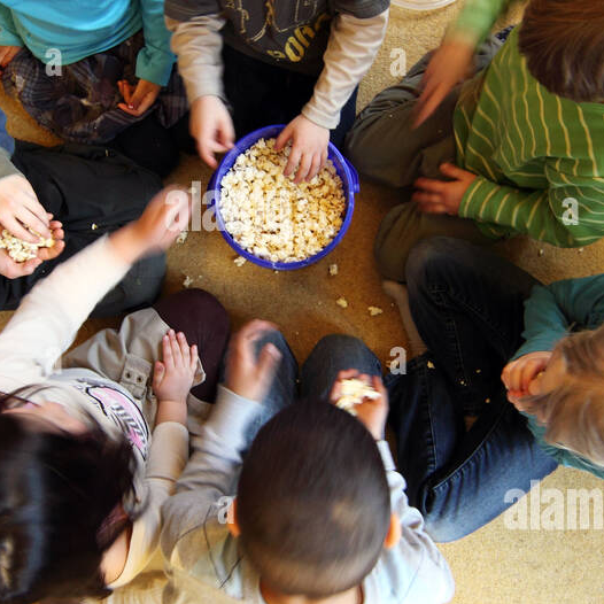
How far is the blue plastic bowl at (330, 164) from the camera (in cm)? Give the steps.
Edge pixels: (205, 192), (358, 192)
Real size: about 25.5 cm
Size in the image = 358 - 205 = 153 px
Focal length: about 830 px
Distance from the camera = focal length * real size / size in the image = 830 * 25.5 / 153 = 138.3 cm
